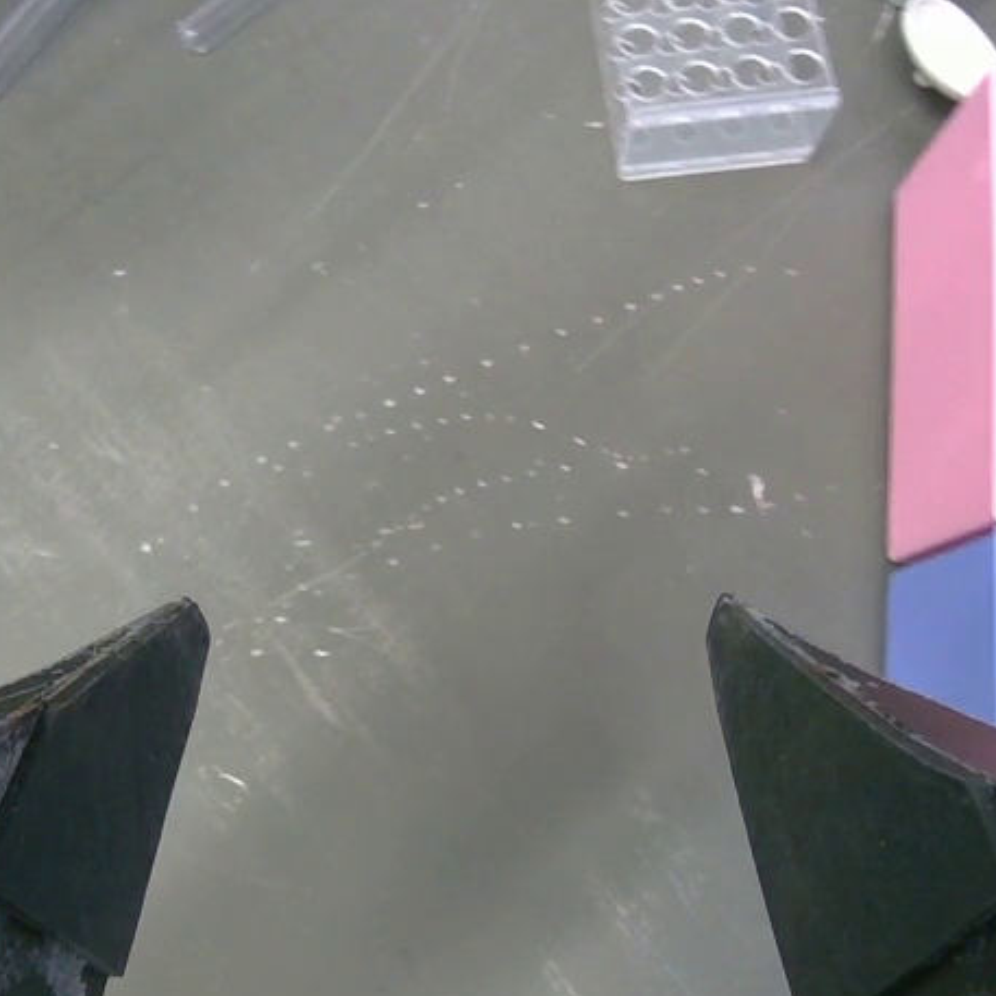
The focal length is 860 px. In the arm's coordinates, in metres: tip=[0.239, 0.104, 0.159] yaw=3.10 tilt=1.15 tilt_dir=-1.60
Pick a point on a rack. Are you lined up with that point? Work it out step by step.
Rack: pixel (711, 68)
Where the gripper would land if lowered straight down: (466, 686)
Error right in the picture ≈ 0.087 m
Error up in the picture ≈ 0.217 m
Picture right, in the arm's axes = (cos(yaw), sin(yaw)) = (cos(3.10), sin(3.10)) = (-0.999, 0.042)
Picture up, in the arm's axes = (-sin(yaw), cos(yaw)) = (-0.042, -0.999)
Move = error right × picture right + error up × picture up = 0.087 × (-0.999, 0.042) + 0.217 × (-0.042, -0.999) = (-0.096, -0.213) m
Target = tip + move = (0.239, 0.104) + (-0.096, -0.213) = (0.143, -0.109) m
Distance to move = √((-0.096)² + (-0.213)²) = 0.234 m
Lined up (within 0.02 m)? 0.234 ≥ 0.02, so no
